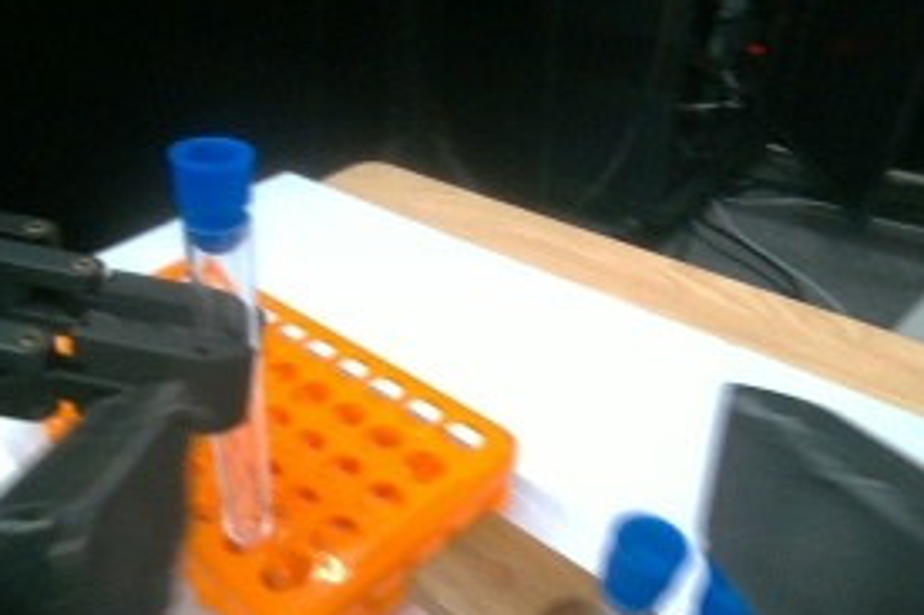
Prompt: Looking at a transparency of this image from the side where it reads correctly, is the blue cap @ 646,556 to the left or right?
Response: Right

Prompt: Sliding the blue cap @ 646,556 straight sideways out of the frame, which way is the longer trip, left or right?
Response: Left

